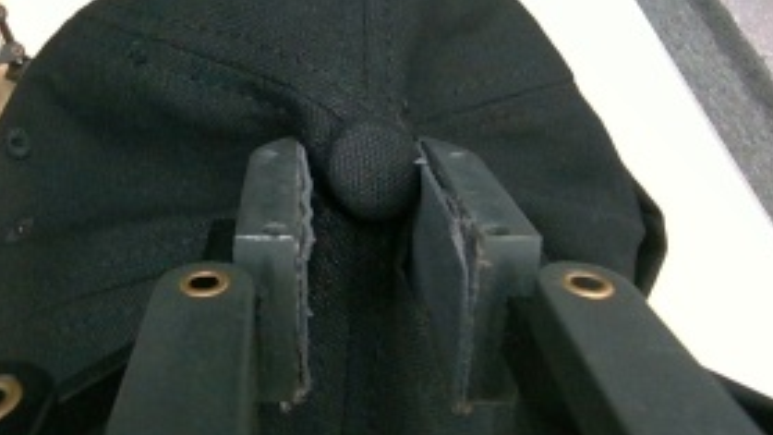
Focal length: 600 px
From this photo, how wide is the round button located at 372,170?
approximately 0.6 inches
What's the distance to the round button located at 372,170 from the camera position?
approximately 3.8 inches
